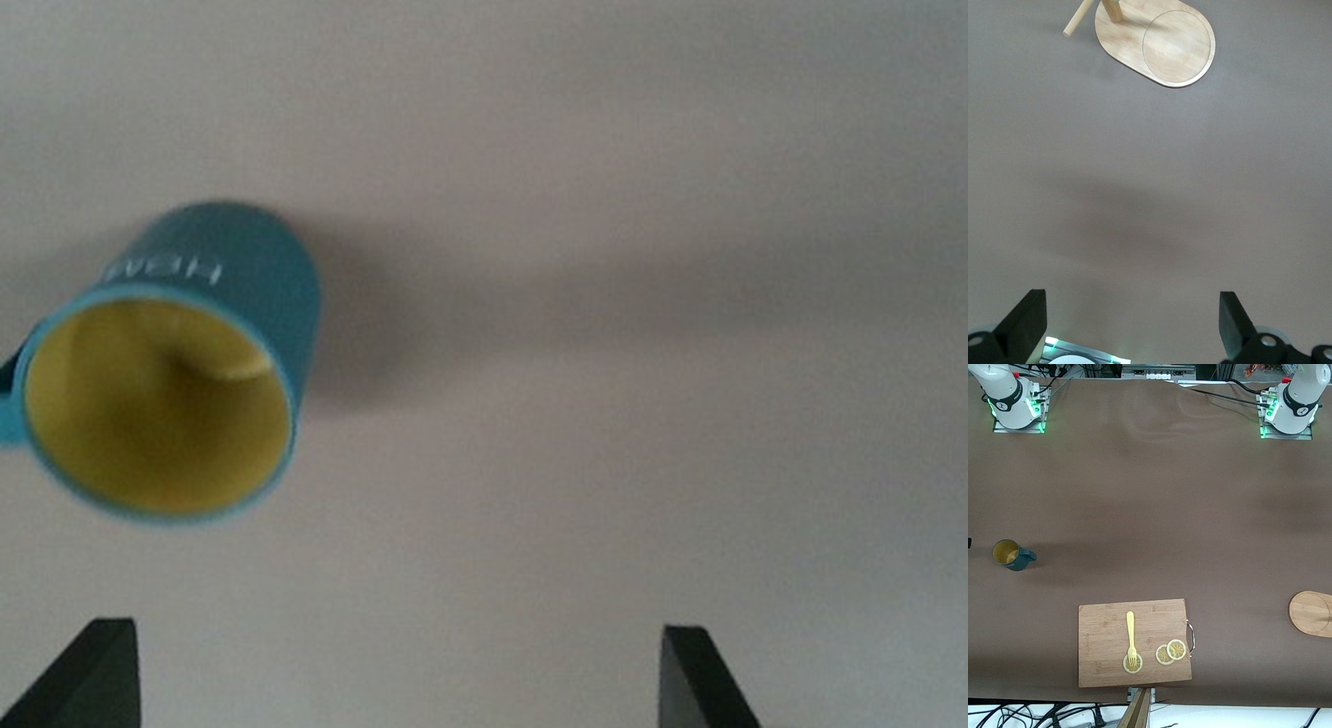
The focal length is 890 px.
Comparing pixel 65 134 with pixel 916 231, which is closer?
pixel 65 134

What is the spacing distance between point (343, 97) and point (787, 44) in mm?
159

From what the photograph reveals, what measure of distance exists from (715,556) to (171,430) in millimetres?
249

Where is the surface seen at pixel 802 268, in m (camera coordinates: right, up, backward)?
(0.126, 0.038, -0.353)

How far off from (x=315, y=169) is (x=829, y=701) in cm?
37.0

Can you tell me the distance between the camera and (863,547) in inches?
16.54

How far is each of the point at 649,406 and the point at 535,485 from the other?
0.061m

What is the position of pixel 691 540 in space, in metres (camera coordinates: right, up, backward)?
(0.094, -0.080, -0.412)

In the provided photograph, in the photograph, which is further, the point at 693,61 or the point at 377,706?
the point at 377,706

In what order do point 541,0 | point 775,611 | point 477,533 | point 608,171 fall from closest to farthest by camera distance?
point 541,0
point 608,171
point 477,533
point 775,611

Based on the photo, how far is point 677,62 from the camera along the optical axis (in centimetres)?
31.3

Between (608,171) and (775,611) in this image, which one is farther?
(775,611)

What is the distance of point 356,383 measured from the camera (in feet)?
1.199

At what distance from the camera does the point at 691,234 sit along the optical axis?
34.4 cm

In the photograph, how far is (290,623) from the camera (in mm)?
421

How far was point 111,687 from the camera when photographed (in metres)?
0.141

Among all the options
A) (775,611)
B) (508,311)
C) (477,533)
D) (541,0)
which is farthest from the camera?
(775,611)

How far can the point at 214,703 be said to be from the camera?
1.450ft

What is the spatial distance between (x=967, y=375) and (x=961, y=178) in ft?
0.289

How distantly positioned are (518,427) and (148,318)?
6.16 inches

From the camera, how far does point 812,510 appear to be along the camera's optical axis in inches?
16.08

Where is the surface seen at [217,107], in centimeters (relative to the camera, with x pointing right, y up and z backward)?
(-9.5, 9.1, -31.0)

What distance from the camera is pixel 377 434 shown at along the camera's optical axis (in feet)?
1.235
